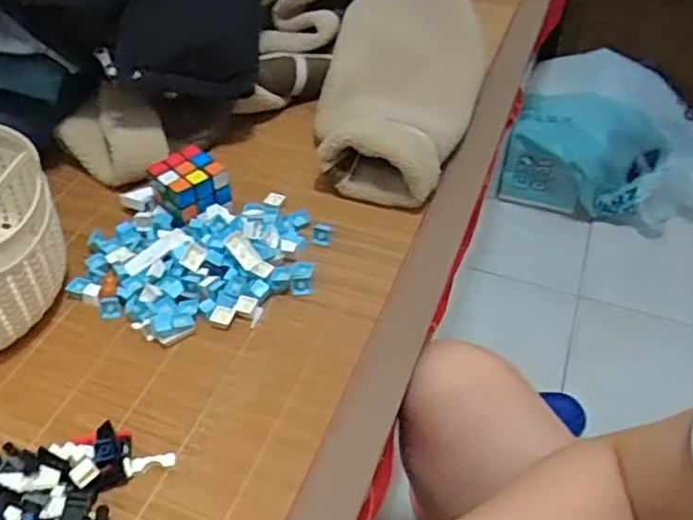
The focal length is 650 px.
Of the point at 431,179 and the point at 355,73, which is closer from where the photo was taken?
the point at 431,179

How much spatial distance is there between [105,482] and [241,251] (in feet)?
0.78

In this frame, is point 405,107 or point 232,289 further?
point 405,107

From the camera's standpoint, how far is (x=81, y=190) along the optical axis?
2.407ft

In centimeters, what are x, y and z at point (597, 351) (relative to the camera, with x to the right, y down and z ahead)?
(47.2, 17.2, 121.8)

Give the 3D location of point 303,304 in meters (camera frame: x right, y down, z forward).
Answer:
(-0.040, 0.041, 0.604)

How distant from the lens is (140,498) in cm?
47.0

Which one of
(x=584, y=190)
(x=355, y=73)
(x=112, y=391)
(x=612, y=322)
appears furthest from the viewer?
(x=584, y=190)

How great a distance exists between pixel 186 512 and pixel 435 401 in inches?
8.97

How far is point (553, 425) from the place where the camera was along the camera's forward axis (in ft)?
1.79

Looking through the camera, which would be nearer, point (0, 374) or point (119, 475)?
point (119, 475)

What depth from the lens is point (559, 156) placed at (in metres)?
1.30

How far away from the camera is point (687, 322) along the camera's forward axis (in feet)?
3.95

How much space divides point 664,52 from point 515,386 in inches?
46.13

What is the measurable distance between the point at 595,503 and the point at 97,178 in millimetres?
612

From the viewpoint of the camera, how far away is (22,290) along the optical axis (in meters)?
0.54

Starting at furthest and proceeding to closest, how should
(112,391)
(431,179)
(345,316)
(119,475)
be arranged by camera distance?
(431,179), (345,316), (112,391), (119,475)

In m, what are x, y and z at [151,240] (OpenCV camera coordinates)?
(-0.198, -0.020, 0.650)

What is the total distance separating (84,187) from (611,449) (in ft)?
1.99

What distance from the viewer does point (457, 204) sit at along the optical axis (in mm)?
1115

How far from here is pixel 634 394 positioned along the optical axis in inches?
46.73

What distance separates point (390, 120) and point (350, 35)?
0.724ft

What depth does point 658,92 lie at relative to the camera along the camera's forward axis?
1.44m
